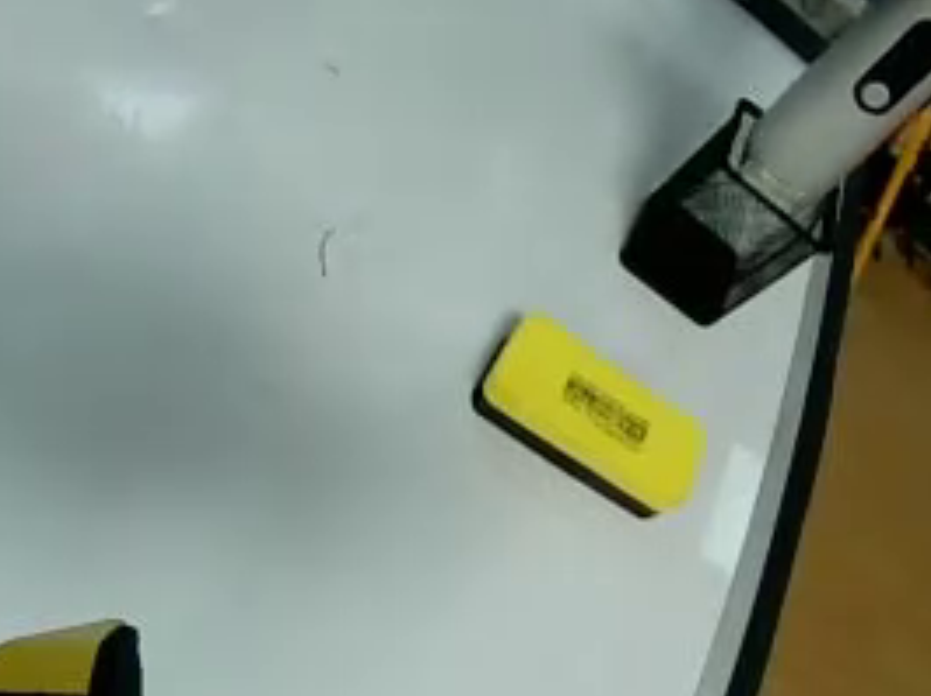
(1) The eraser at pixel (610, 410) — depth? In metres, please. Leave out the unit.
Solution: 0.340
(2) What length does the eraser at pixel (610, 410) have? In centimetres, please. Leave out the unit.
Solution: 11.6
